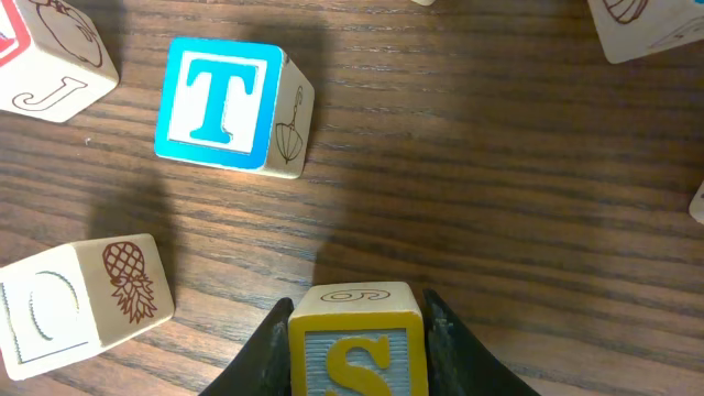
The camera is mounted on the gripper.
Q: Length of the straight line joining pixel 40,84 and pixel 110,32? I need it in centimeters.
A: 3.2
Q: Out of pixel 110,32 and pixel 488,186, which one is the farther away?
A: pixel 110,32
Q: Is the distance from the camera to pixel 613,267 greater than the distance to pixel 285,339?
A: Yes
Q: distance pixel 613,267 and pixel 285,339
I need it in centimeters.
A: 9.0
